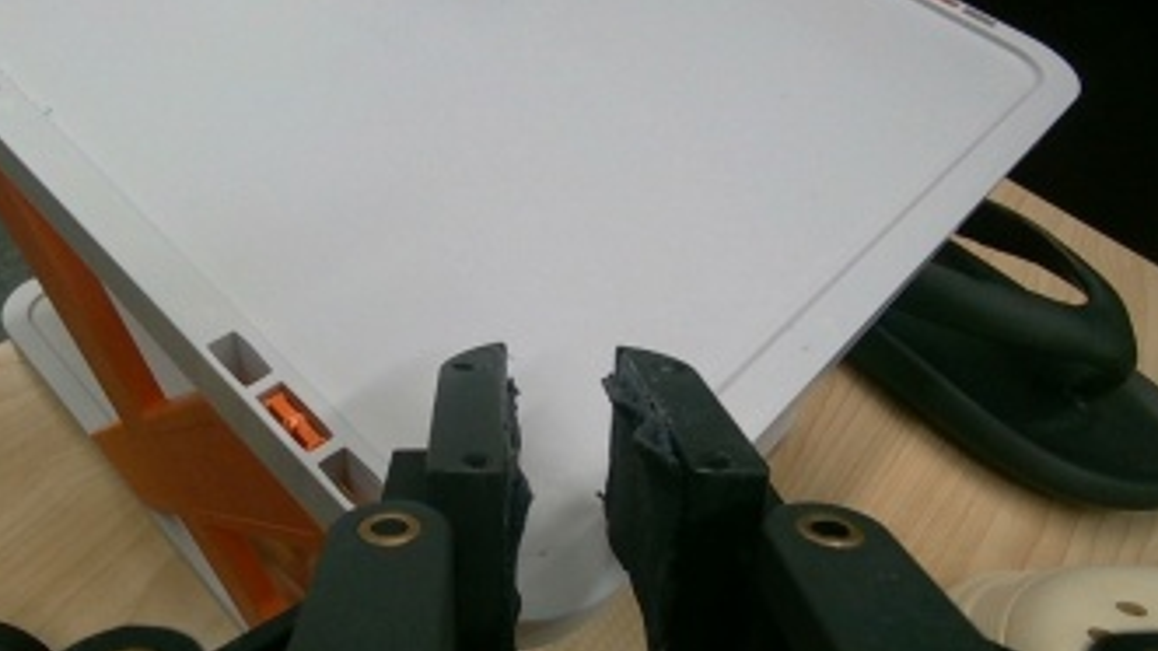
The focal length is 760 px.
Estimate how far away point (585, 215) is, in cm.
15.9
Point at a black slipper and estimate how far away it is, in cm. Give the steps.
Pixel: (1009, 362)
Opposite edges: (988, 464), (1117, 302)
Size in pixels = √((1117 - 988)² + (464 - 302)²) = 207 px
Physical size ≈ 9.2 cm
Depth = focal length · physical size / size in pixels = 760 · 9.2 / 207 = 33.8 cm
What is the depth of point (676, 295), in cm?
14.4
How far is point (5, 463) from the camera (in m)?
0.28
